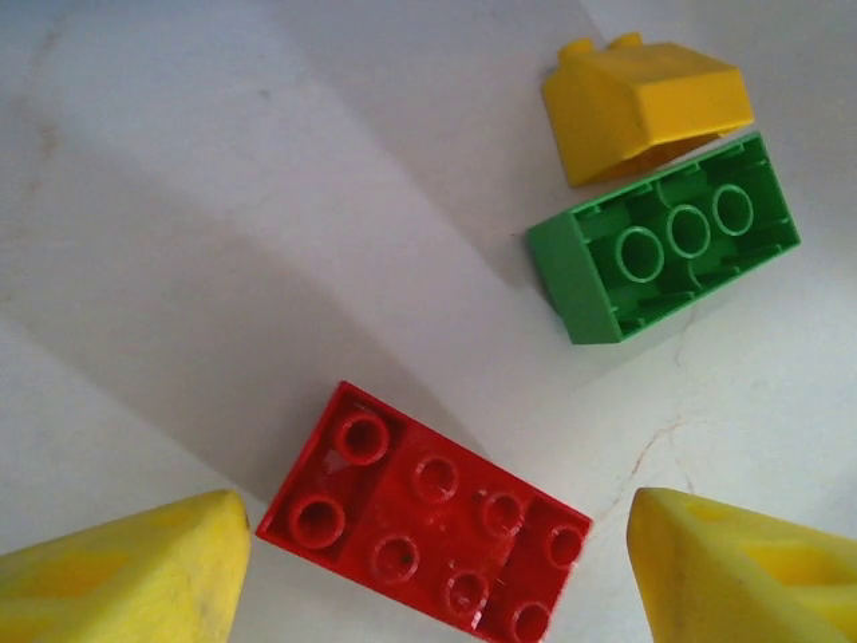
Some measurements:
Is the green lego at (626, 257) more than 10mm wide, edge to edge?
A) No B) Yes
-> B) Yes
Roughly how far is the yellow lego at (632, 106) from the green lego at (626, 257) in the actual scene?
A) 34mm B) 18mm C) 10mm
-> A) 34mm
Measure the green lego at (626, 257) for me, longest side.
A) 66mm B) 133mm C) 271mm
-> A) 66mm
